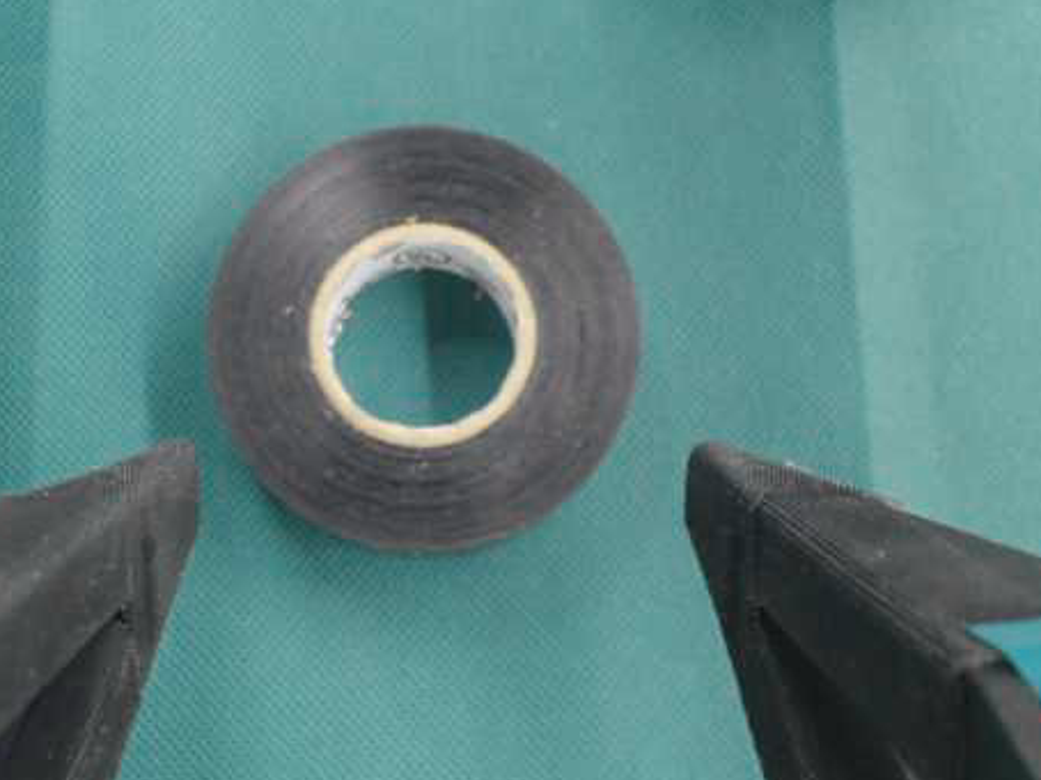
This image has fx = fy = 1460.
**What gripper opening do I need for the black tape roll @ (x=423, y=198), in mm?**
69 millimetres

